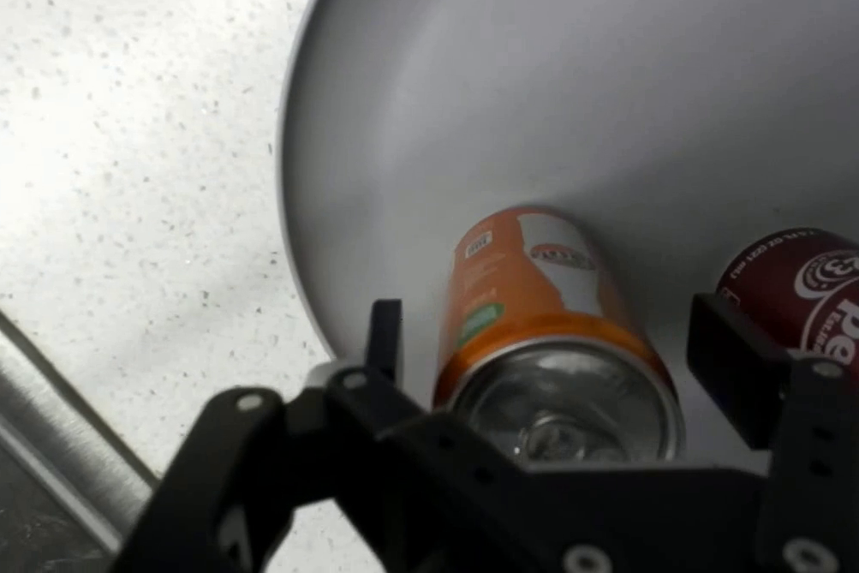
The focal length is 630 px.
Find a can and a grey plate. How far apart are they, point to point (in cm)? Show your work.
Can: at (552, 379), depth ≈ 13.8 cm
Grey plate: at (712, 100), depth ≈ 21.3 cm
Difference in the image plane ≈ 10.6 cm
Depth difference = 21.3 − 13.8 = 7.5 cm
Total distance = √(difference in the image plane² + depth difference²) = √(10.6² + 7.5²) = 13.0 cm
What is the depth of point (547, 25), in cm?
20.7
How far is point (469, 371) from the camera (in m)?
0.138
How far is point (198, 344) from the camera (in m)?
0.253
